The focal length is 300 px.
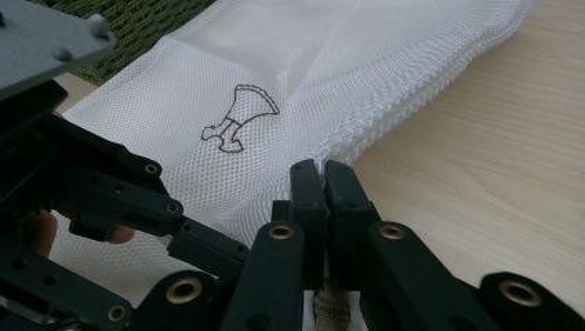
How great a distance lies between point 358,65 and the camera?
30.8 cm

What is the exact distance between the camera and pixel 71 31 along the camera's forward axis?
0.10 meters

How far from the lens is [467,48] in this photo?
21.7 centimetres

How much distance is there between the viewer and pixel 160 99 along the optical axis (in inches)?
12.41

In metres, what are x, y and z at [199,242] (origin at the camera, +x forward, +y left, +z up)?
(0.127, 0.039, -0.033)

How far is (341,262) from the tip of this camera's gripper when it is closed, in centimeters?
4.1

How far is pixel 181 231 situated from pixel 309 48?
0.879 feet

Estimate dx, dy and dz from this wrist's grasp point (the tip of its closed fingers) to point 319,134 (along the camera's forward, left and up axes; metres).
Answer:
(0.145, -0.014, 0.033)

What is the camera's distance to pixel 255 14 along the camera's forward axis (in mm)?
398

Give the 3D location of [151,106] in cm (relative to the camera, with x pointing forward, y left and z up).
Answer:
(31.1, 14.7, 6.1)

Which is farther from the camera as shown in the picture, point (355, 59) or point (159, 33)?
point (159, 33)

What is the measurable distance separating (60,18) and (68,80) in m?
0.36

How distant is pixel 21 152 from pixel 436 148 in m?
0.26

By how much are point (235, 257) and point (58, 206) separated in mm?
76

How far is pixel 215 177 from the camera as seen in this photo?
0.797ft

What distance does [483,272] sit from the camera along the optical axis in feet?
0.62

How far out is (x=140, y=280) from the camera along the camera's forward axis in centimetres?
19.9

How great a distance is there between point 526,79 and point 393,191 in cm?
18.0

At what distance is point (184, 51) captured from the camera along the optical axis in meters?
0.35

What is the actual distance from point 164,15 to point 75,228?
331 mm

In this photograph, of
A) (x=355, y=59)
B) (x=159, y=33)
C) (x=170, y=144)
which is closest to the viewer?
(x=170, y=144)

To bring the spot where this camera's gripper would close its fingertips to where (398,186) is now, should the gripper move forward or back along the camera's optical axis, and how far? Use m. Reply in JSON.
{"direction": "forward", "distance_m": 0.120}

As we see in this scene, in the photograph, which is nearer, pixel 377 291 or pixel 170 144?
pixel 377 291

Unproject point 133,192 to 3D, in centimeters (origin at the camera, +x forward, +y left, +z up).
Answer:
(12.9, 6.9, -1.2)

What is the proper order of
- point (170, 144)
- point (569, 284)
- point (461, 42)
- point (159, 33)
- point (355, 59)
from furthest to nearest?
point (159, 33) → point (355, 59) → point (170, 144) → point (461, 42) → point (569, 284)

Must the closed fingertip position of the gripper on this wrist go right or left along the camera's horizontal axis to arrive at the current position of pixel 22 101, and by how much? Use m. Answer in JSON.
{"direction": "left", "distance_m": 0.095}
